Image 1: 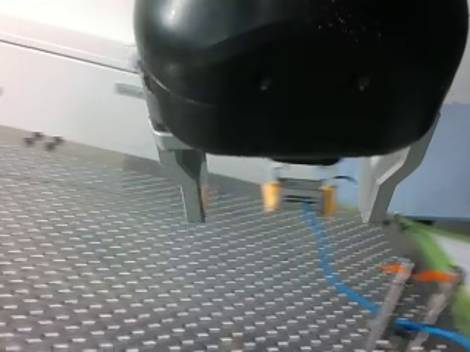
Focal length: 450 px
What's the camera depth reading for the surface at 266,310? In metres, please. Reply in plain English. The camera is 0.415 m from the surface at 266,310.
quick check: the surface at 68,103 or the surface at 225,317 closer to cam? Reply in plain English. The surface at 225,317 is closer to the camera.
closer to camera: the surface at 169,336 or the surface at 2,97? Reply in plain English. The surface at 169,336, it seems.
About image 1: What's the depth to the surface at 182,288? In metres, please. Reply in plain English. Approximately 0.419 m.
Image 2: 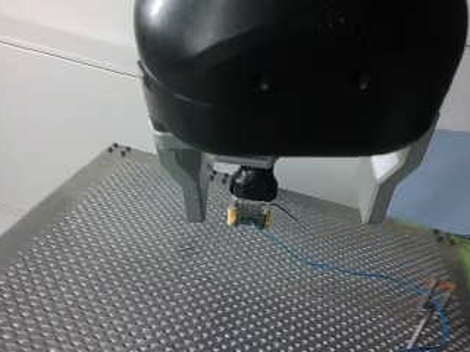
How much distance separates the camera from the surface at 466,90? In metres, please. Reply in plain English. Its depth is about 1.340 m.
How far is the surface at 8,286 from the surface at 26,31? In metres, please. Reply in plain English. ~1.092 m
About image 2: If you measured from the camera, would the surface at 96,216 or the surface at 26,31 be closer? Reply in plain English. I'd say the surface at 96,216.
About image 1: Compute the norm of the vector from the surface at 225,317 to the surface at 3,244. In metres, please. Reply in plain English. That's roughly 0.217 m.
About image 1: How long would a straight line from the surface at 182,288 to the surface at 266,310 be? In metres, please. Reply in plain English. Estimated: 0.081 m.
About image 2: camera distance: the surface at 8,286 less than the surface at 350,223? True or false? True.
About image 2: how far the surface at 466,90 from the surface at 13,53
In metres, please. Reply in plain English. ~1.431 m
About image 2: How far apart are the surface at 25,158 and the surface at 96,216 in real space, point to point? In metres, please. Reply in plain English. About 1.048 m, straight-line.
